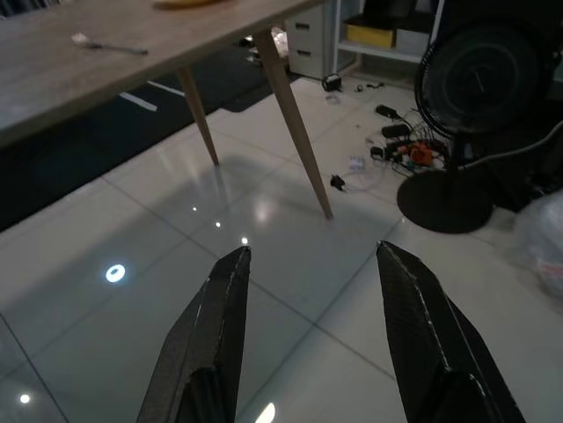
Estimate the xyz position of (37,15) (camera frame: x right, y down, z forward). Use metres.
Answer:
(-0.636, -0.497, 0.922)

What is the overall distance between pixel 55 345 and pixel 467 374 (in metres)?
1.129

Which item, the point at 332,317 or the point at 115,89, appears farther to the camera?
the point at 332,317

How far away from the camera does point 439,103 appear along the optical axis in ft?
3.277

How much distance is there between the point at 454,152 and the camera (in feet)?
3.649

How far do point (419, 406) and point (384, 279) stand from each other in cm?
3.7

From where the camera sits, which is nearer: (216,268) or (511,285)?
(216,268)

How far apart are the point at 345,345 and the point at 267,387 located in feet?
0.695

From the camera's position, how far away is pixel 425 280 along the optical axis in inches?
3.39

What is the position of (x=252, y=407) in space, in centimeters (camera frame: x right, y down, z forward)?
(-7.4, 44.6, 80.8)

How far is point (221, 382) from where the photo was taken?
0.227 ft

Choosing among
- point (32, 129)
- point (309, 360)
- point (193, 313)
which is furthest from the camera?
point (309, 360)

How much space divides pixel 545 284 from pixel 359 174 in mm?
679

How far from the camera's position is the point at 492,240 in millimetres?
1118

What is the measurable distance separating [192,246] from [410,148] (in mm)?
915

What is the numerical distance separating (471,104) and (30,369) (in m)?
1.342

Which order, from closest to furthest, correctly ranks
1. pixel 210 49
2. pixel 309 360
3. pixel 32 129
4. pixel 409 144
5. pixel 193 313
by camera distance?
pixel 193 313 < pixel 32 129 < pixel 210 49 < pixel 309 360 < pixel 409 144

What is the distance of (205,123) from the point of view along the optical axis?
133.3 cm

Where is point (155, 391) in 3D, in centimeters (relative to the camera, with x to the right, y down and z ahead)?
(-2.4, 3.3, 6.5)

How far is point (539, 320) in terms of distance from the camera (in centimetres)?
90.6

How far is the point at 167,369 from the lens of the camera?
68 millimetres

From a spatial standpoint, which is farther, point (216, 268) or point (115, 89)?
point (115, 89)

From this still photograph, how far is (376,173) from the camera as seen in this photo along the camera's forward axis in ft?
4.548
